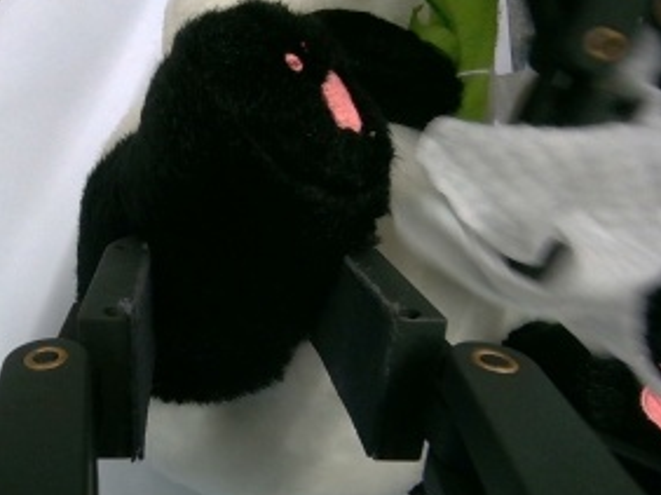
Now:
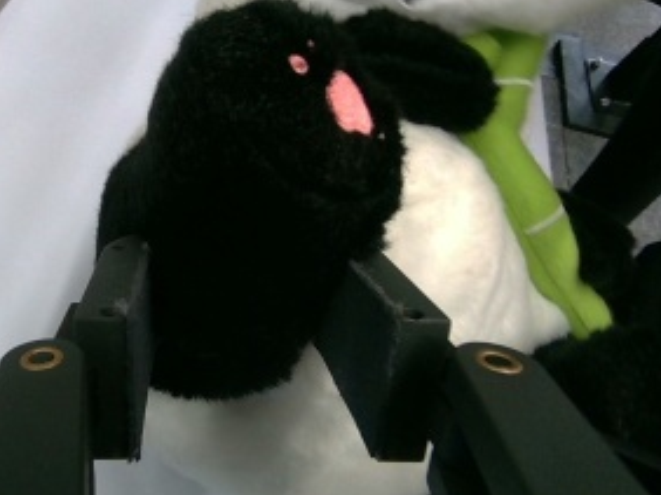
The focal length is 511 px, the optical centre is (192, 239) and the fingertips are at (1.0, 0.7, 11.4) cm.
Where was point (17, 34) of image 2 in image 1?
[3, 36]
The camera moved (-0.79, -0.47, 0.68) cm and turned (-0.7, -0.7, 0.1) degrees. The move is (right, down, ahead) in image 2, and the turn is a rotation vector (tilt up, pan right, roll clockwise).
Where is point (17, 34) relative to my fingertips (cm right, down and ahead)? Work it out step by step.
Match in image 1: (3, 36)
Lens distortion: small
Corrected for the turn = (3, 36) rotated by (0.7, 0.7, -0.1) degrees = (9, 30)
Parallax in x = 9 − 17 = -8 px, too small to triangulate
Depth ≈ 28.5 cm
Right of the camera = (x − centre x) × depth ÷ focal length = (17 − 192) × 28.5 ÷ 511 = -9.8 cm
Down from the camera = (y − centre y) × depth ÷ focal length = (34 − 239) × 28.5 ÷ 511 = -11.4 cm
From the fingertips = (right, down, depth) − fingertips = (-9.8, -11.4, 28.5) − (1.0, 0.7, 11.4) = (-10.8, -12.1, 17.1) cm
Between the fingers? no
